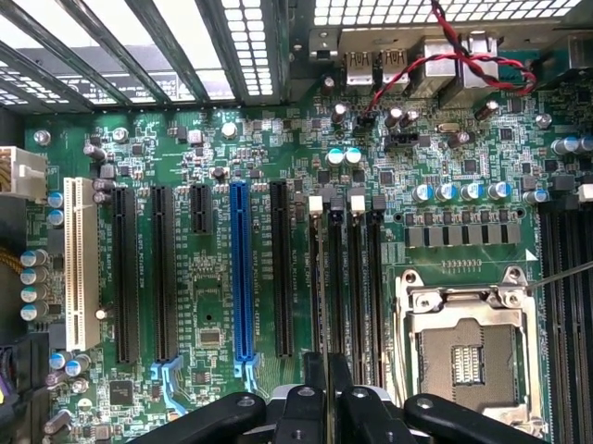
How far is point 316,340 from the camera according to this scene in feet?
0.622

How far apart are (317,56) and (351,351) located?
0.484 feet

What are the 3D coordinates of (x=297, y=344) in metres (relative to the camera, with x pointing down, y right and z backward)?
(0.062, 0.001, -0.191)

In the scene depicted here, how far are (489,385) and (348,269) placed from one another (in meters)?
0.095

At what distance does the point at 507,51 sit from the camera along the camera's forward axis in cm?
18.3

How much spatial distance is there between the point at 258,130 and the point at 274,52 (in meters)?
0.058

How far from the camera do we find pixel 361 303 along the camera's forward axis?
0.189 metres

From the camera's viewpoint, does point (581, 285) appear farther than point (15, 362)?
Yes

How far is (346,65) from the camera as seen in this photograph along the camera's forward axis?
181 mm

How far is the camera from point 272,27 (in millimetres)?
124

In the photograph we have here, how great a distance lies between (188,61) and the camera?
0.488 ft

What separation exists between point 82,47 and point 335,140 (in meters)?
0.120

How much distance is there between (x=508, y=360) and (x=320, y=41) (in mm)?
186

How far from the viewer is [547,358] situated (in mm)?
191

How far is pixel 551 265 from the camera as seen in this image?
0.188 meters

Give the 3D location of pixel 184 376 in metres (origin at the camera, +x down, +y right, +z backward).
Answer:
(0.079, -0.058, -0.190)

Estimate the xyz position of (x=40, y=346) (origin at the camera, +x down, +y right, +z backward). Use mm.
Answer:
(61, -130, -183)

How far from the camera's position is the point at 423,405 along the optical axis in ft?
0.311

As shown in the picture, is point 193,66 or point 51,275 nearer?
point 193,66

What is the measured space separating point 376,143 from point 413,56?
0.045m

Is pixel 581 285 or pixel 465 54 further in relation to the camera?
pixel 581 285
